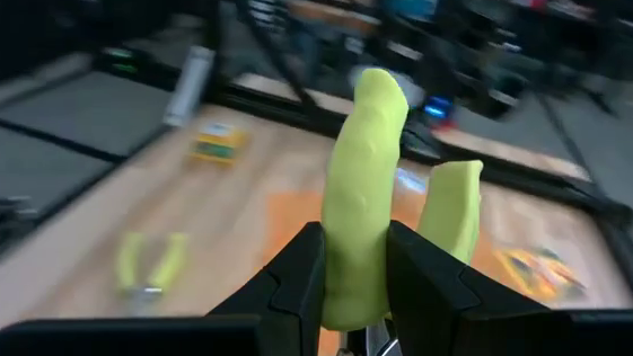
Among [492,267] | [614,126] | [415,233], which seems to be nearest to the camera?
[415,233]

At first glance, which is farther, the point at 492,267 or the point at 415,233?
the point at 492,267

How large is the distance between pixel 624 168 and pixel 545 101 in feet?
3.583

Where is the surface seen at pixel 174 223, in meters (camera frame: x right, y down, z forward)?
(-0.176, 0.057, 0.463)

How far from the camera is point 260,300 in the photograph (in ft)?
0.209

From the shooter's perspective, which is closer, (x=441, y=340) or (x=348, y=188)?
(x=441, y=340)

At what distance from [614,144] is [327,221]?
3.876 metres

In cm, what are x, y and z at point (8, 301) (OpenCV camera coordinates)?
(-29.0, 11.6, 35.2)

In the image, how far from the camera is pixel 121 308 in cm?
36.2

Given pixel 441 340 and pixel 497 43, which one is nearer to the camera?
pixel 441 340

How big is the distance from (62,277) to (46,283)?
13 mm

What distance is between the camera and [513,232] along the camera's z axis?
55.5 cm

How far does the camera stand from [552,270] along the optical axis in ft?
1.597

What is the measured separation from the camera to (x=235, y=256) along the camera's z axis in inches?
17.18

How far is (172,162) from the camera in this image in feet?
1.834

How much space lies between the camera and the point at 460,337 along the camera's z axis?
0.060 meters

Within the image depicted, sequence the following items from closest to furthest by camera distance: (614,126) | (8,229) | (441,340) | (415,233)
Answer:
(441,340)
(415,233)
(8,229)
(614,126)

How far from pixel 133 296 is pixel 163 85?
50.6 cm

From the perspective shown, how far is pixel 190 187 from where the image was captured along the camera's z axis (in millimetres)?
521

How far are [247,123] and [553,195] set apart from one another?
0.564m

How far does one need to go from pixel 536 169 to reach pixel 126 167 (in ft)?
2.326

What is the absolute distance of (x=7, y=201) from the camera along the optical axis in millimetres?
389

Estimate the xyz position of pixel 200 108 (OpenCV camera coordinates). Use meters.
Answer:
(-0.217, -0.130, 0.700)
